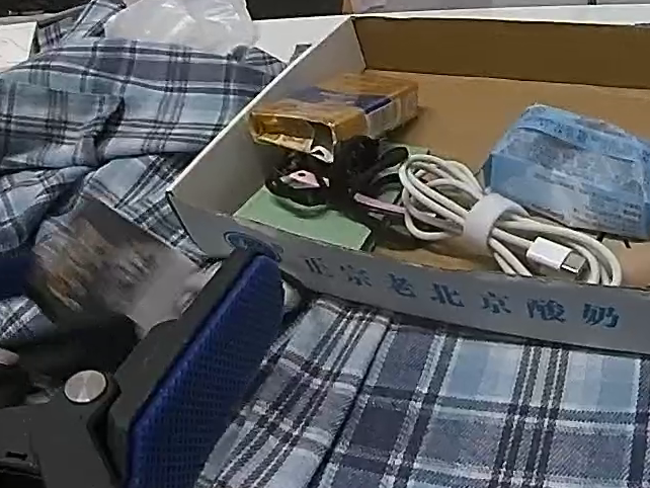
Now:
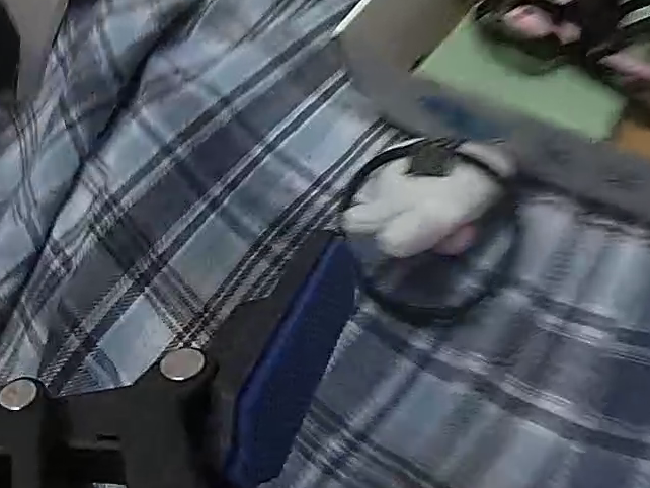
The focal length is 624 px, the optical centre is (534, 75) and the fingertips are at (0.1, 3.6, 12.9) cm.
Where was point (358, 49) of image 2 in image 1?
[184, 208]
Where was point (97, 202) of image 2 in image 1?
[4, 319]
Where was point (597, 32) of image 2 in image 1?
[359, 182]
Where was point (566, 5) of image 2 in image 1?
[332, 163]
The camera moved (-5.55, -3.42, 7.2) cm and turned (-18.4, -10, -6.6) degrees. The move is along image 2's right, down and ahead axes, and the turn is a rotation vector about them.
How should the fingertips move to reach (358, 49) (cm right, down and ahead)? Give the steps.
In image 1: (184, 208)
Lens distortion: too large to triangulate
Depth by eye ≈ 19.7 cm
Right of the camera ≈ -5.7 cm
Down from the camera ≈ -0.9 cm
Offset = (right, down, depth) − fingertips = (-5.7, -0.9, 19.7) − (0.1, 3.6, 12.9) = (-5.8, -4.5, 6.8) cm
Between the fingers? no
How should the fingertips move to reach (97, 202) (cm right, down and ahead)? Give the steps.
In image 1: (4, 319)
Lens distortion: too large to triangulate
Depth by eye ≈ 18.8 cm
Right of the camera ≈ -16.4 cm
Down from the camera ≈ 4.8 cm
Offset = (right, down, depth) − fingertips = (-16.4, 4.8, 18.8) − (0.1, 3.6, 12.9) = (-16.5, 1.2, 5.9) cm
Between the fingers? no
